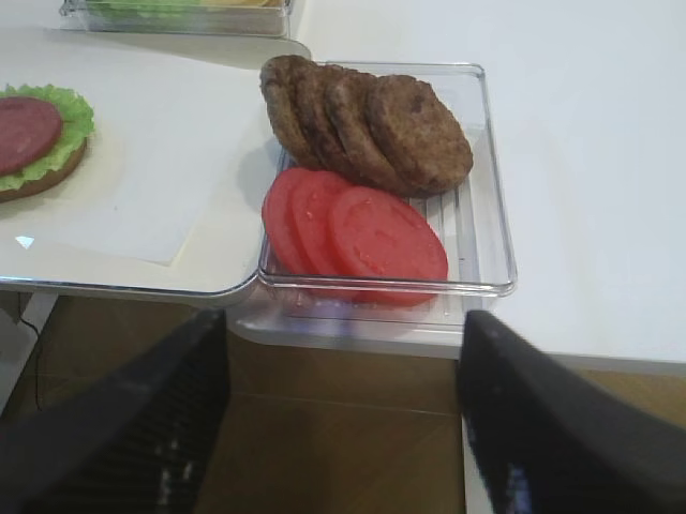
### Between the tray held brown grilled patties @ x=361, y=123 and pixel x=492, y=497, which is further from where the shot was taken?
The more distant is the tray held brown grilled patties @ x=361, y=123.

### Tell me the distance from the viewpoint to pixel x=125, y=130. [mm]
Roughly 402 mm.

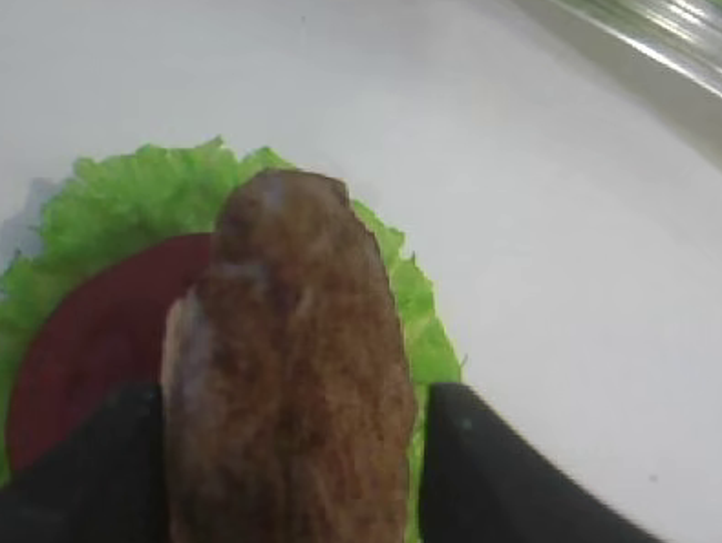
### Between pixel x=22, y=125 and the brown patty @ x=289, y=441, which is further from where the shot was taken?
The more distant is pixel x=22, y=125.

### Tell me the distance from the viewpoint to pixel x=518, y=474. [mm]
Roughly 93 mm.

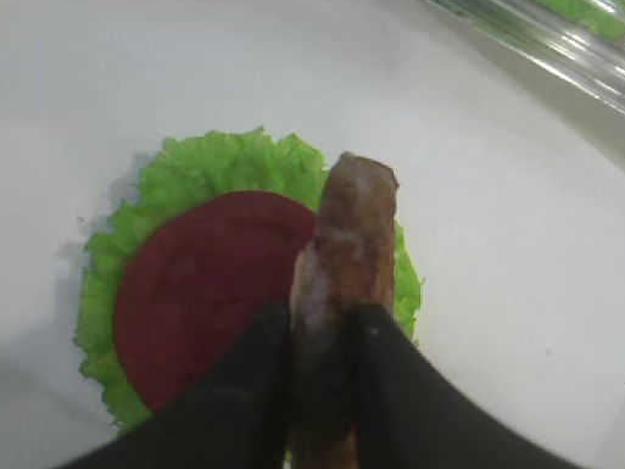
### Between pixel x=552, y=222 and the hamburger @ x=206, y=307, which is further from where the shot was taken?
The more distant is pixel x=552, y=222.

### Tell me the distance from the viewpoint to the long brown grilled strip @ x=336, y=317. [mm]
Roughly 115 mm.

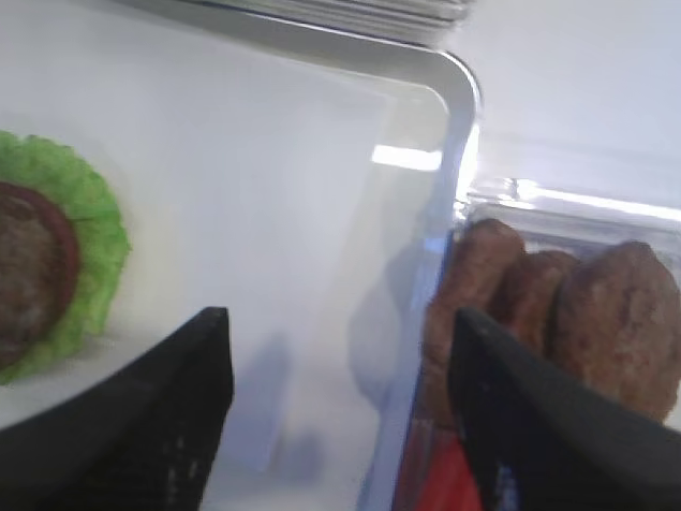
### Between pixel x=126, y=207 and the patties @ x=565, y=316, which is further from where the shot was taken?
The more distant is pixel x=126, y=207.

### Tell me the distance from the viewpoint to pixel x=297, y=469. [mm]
Roughly 265 mm.

